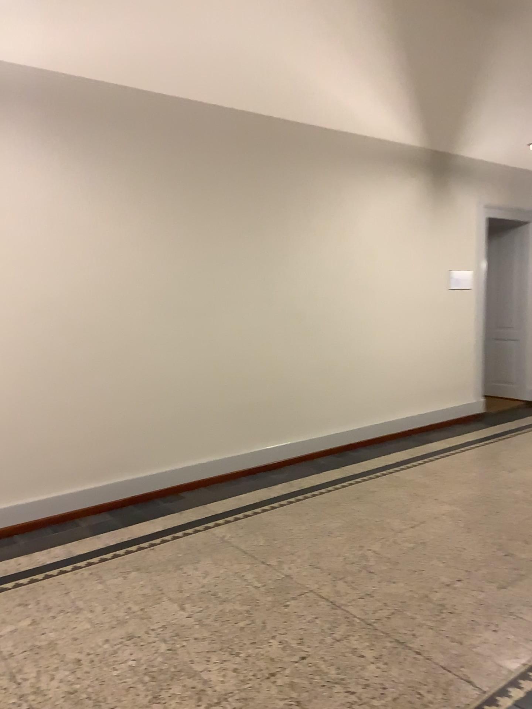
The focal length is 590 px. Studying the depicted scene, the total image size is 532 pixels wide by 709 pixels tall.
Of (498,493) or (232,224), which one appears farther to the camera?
(232,224)

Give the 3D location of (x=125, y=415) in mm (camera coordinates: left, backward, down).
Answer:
(1037, -4367, 508)

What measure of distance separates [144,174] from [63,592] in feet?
9.35

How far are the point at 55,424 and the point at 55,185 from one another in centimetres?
161

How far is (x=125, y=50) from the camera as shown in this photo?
417 centimetres

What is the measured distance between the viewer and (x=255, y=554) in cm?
348

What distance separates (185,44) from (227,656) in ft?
13.6

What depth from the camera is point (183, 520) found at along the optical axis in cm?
399

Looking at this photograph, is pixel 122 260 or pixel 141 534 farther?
pixel 122 260

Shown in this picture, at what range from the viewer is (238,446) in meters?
4.98

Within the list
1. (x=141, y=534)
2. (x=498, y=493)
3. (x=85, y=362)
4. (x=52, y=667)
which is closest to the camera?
(x=52, y=667)

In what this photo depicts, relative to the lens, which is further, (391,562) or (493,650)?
(391,562)

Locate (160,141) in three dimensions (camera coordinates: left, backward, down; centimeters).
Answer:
(78, -440, -153)

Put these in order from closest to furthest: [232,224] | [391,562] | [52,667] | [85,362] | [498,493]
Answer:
[52,667] → [391,562] → [85,362] → [498,493] → [232,224]

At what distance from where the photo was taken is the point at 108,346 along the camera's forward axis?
4.25 m

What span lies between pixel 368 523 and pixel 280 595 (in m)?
1.11

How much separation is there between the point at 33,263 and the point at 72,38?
153cm

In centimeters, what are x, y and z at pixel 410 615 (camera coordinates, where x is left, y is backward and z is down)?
(-69, -280, 127)

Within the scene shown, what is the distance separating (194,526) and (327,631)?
1438 mm

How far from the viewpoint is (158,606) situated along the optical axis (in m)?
2.90

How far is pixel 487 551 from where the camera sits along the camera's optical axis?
3469mm

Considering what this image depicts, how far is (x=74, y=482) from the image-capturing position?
4152 mm

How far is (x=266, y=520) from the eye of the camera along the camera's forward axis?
3.98m
